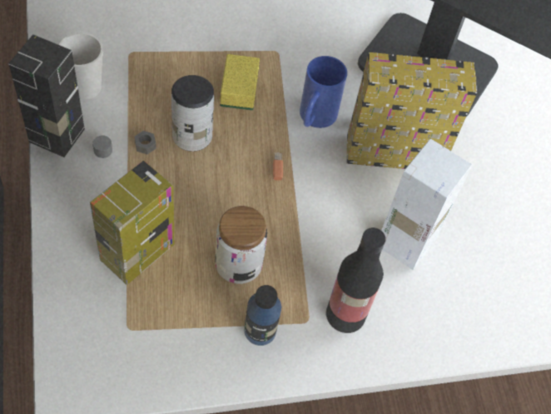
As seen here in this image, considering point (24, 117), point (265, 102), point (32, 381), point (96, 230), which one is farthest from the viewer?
point (32, 381)

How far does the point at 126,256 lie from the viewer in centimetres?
122.1

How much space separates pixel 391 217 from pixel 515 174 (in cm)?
29.9

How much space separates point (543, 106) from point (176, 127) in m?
0.655

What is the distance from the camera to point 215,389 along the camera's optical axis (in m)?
1.216

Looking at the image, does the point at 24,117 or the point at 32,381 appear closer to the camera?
the point at 24,117

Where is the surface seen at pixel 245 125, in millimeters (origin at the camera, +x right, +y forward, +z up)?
(-51, 1461, 138)

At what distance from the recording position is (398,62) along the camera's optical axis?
4.216 feet

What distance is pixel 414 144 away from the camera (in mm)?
1383

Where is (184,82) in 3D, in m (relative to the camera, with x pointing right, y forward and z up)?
(-0.141, 1.342, 0.192)

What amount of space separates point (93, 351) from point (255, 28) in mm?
672

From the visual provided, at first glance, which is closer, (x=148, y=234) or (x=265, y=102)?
(x=148, y=234)

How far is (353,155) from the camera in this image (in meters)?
1.417

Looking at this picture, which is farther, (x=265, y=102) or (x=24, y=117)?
(x=265, y=102)

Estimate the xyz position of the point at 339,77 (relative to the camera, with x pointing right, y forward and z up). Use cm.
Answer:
(10.6, 143.8, 21.4)

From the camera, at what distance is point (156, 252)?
4.242 feet

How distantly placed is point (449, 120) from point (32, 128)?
2.134ft

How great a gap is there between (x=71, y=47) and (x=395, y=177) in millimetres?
576

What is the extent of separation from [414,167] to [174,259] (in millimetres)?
391

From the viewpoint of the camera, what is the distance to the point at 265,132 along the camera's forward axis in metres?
1.457

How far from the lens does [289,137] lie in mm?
1458

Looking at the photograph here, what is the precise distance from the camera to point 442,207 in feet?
3.896

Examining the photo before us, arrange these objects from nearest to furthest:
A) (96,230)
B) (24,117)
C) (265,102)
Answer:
(96,230) → (24,117) → (265,102)
